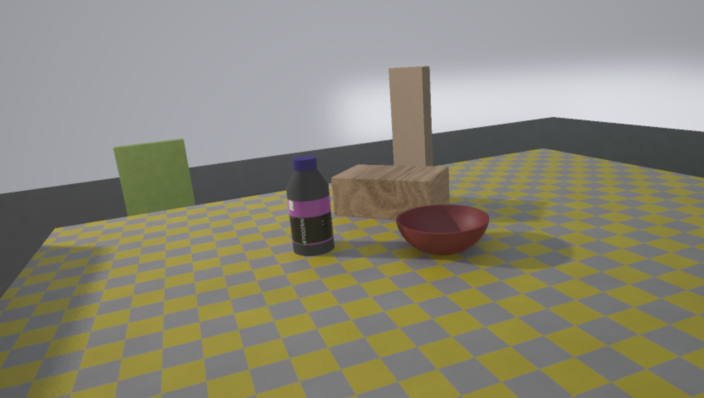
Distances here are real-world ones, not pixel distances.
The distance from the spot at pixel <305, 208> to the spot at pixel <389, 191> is 162 mm.
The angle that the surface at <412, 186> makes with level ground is 90°.
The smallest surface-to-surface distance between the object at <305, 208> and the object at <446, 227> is 82 mm.
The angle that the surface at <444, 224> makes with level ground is 50°.
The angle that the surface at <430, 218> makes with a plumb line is 28°.
